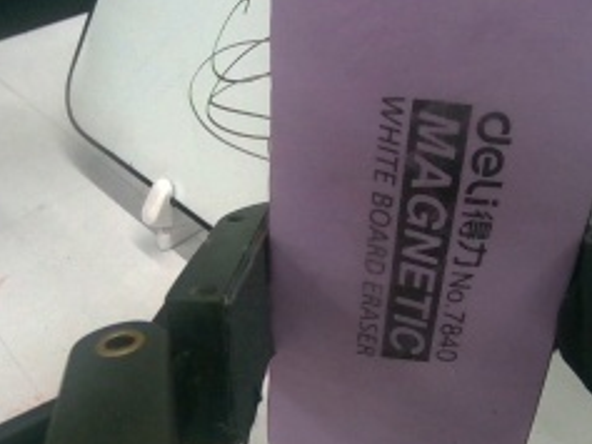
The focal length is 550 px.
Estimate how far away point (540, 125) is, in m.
0.079
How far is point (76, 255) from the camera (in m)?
0.265
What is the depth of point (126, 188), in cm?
30.4
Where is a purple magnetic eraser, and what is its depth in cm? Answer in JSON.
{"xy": [458, 18], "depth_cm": 7.4}
